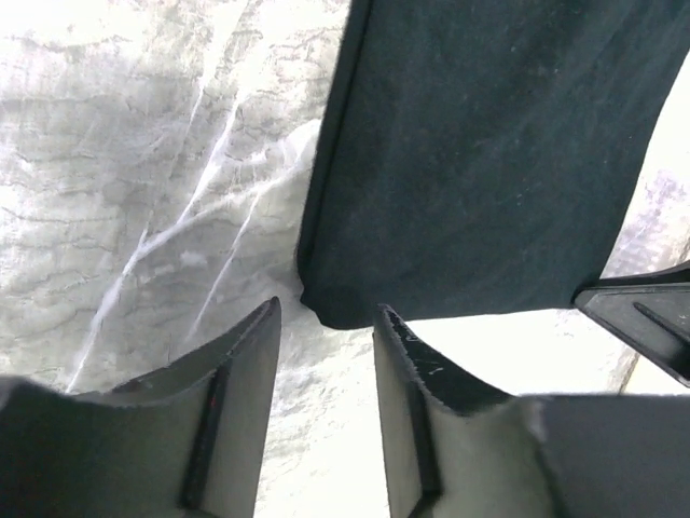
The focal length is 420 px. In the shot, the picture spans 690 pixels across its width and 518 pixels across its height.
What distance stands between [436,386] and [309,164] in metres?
0.10

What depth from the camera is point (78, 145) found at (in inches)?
4.36

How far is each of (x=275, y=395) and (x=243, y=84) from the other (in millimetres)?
125

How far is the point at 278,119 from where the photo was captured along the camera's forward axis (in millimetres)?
141

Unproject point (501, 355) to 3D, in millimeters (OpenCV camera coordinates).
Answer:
(113, 67, 299)

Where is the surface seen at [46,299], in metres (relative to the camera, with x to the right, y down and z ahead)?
(-0.084, 0.011, 0.119)

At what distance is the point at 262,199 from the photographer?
0.484 ft

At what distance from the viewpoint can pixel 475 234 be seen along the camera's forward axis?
0.21 meters

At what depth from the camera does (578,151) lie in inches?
9.34

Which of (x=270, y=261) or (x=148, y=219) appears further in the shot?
(x=270, y=261)

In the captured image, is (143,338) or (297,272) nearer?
(143,338)

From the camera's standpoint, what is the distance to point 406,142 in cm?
16.8

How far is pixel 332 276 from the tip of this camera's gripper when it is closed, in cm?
2.6

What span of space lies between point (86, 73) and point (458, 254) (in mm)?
165

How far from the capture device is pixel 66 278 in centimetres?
12.0

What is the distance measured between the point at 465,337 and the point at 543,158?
11.3 cm

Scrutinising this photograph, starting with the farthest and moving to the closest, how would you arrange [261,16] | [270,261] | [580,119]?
[580,119]
[270,261]
[261,16]

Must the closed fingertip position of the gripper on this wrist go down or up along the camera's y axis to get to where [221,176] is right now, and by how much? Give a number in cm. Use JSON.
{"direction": "up", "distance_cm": 4.5}

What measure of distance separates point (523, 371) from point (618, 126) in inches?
7.37

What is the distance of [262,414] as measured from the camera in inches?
4.58

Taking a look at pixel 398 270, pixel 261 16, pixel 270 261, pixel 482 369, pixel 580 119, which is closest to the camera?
pixel 261 16

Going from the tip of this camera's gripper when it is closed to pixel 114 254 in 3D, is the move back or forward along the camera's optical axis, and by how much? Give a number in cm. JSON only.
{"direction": "back", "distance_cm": 2.4}

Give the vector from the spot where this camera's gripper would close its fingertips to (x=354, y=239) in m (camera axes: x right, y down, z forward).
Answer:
(0.010, -0.027, 0.022)

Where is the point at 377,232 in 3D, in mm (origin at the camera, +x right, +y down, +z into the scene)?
(14, -12, 177)

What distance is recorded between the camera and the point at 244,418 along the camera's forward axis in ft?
0.31

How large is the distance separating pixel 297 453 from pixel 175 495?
151 millimetres

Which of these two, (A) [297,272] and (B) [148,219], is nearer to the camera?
(B) [148,219]
